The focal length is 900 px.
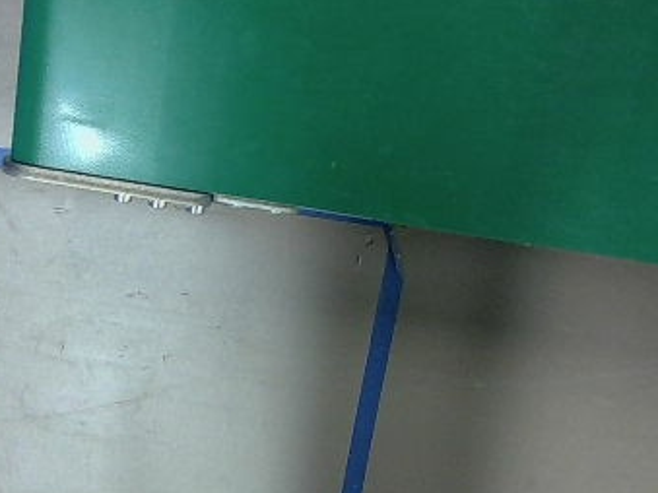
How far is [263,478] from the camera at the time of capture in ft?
1.464

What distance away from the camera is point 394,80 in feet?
1.102

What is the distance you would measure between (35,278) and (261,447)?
0.449 ft

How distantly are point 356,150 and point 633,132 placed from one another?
0.342 ft

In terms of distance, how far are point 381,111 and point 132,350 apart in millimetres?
178

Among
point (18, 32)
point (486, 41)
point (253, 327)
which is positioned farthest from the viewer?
point (253, 327)

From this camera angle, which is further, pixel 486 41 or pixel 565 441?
pixel 565 441

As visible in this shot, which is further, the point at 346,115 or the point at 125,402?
the point at 125,402

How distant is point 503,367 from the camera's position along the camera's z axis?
43.8 centimetres

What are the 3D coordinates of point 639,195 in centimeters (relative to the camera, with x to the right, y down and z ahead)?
(11.8, -2.0, 34.7)

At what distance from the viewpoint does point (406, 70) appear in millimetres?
335

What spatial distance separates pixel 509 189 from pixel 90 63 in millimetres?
164

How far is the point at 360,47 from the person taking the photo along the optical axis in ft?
1.092

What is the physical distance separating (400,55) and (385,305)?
137 mm

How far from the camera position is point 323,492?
449 mm

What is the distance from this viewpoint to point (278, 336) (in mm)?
430

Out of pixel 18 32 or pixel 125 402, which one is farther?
pixel 125 402

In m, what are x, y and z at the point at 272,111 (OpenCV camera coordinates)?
(-0.021, -0.050, 0.336)

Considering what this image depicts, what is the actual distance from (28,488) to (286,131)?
238 millimetres

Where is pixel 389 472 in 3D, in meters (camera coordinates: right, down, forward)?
(0.030, 0.113, 0.448)

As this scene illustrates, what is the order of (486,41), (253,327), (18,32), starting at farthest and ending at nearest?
(253,327) > (18,32) > (486,41)

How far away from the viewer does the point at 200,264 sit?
42.1 cm

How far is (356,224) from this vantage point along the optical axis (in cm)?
42.1
